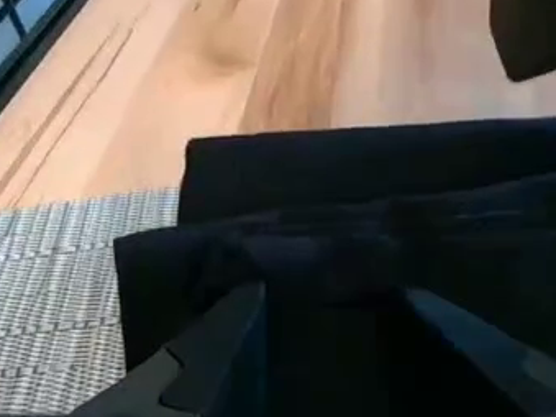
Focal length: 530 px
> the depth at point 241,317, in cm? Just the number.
8.6
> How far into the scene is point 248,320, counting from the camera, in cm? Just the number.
8.5
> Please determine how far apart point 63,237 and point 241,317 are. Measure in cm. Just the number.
6.7
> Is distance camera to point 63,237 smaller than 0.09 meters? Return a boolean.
false
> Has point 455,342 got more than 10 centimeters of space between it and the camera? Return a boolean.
false
